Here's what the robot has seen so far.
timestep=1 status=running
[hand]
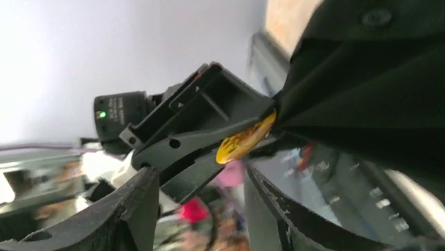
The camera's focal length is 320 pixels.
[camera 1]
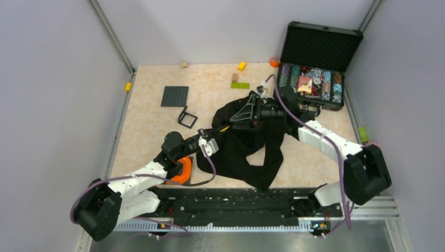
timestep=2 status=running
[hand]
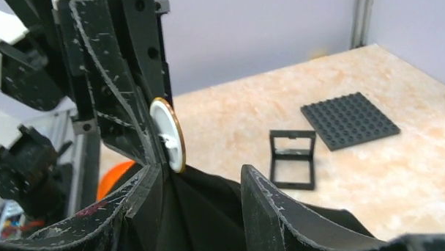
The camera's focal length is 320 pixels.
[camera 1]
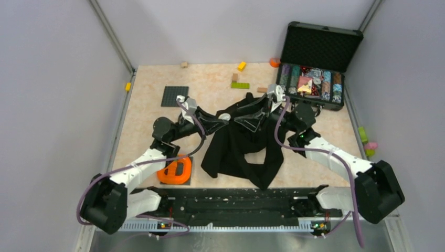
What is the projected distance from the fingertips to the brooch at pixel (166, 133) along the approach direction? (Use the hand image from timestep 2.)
1.3 inches

